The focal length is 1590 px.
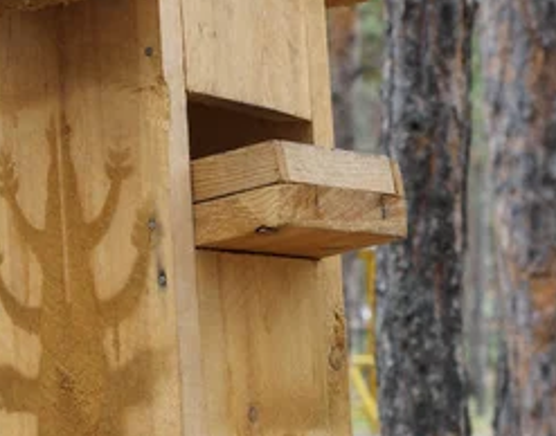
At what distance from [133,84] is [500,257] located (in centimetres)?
365

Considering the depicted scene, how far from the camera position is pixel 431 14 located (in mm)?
5341

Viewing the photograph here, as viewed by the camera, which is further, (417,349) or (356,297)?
(356,297)

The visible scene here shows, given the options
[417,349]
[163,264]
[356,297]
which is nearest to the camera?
[163,264]

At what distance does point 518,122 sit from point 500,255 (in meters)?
0.48

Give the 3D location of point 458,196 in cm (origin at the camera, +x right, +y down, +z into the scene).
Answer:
(61, -7, 532)

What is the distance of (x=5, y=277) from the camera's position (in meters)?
2.18

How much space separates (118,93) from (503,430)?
3.69m

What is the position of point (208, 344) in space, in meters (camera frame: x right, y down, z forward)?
(-0.09, 0.17, 2.16)

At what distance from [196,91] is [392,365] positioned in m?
3.24

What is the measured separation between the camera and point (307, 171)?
6.93 ft

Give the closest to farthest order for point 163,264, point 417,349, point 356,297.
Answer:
point 163,264 < point 417,349 < point 356,297

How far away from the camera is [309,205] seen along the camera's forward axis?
2102 mm

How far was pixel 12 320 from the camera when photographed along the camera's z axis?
217 centimetres

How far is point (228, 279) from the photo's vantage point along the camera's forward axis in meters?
2.21

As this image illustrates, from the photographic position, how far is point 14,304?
217 cm

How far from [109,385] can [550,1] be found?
386cm

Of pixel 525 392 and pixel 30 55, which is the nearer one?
pixel 30 55

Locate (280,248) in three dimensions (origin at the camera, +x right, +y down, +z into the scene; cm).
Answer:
(0, 4, 225)

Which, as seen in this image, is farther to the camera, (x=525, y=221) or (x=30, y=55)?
(x=525, y=221)

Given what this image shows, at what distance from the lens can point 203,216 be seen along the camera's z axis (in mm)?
2111

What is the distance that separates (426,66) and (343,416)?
9.97 ft

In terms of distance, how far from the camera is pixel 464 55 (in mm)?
5390
